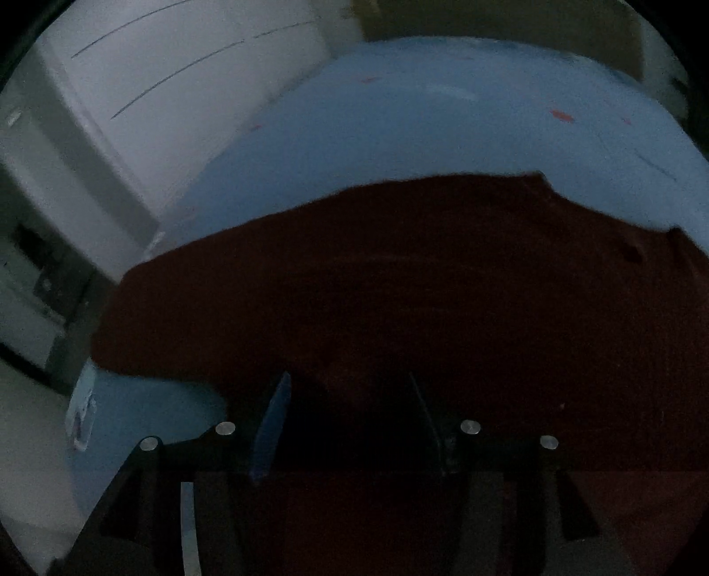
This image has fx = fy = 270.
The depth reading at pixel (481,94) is 30.3 centimeters.
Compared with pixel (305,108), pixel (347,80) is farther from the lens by 6.4 centimeters.
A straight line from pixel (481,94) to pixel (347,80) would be 32.7 centimeters long.
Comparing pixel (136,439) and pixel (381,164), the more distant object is pixel (381,164).
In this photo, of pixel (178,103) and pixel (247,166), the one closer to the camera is pixel (247,166).
